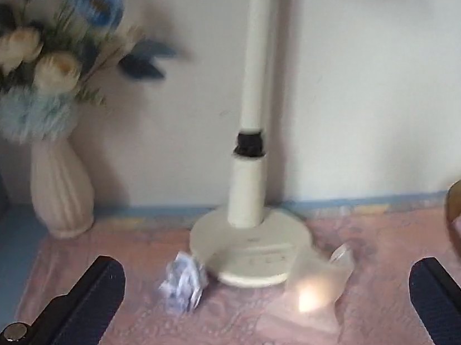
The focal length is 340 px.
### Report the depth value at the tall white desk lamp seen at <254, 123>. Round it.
16 in from the camera.

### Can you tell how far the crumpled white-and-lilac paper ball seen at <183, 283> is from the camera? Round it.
It's roughly 13 in from the lens.

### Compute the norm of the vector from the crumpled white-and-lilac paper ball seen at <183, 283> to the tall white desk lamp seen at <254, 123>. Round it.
Around 8 in.

